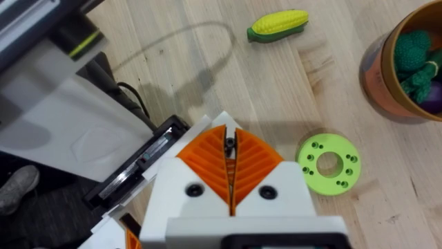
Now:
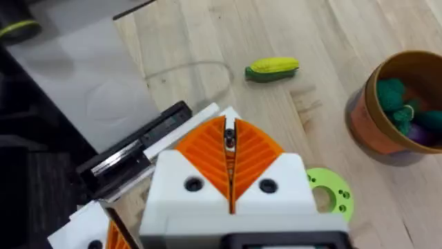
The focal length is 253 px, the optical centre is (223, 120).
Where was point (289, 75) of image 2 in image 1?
[296, 31]
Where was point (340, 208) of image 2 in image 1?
[347, 171]
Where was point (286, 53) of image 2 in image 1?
[294, 1]
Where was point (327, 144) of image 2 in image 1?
[337, 106]
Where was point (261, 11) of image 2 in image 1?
out of view
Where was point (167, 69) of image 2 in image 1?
[163, 37]
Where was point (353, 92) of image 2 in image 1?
[371, 43]
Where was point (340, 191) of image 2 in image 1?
[347, 155]
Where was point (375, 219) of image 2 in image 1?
[381, 177]
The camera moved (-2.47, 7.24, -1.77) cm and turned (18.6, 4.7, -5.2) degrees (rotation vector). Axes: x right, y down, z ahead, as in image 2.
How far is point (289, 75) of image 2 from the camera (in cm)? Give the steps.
Match in image 1: (296, 31)
Lens distortion: small
With the camera's turn undone = (296, 31) rotated by (-18.6, -4.7, 5.2) degrees = (274, 123)
Disparity in y = 123 - 75 = 48 px
Pixels from centre = 123 - 120 = 3 px
Depth = (focal length * move down - pixels from centre * move ahead) / disparity = (253 * 7.24 - 3 * (-1.77)) / 48 = (1831.72 - (-5.31)) / 48 = 1837.03 / 48 = 38.3 cm
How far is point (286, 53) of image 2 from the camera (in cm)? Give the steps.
Match in image 1: (294, 1)
Lens distortion: small
With the camera's turn undone = (294, 1) rotated by (-18.6, -4.7, 5.2) degrees = (273, 97)
Disparity in y = 97 - 53 = 44 px
Pixels from centre = 97 - 120 = -23 px
Depth = (focal length * move down - pixels from centre * move ahead) / disparity = (253 * 7.24 - (-23) * (-1.77)) / 44 = (1831.72 - 40.71) / 44 = 1791.01 / 44 = 40.7 cm
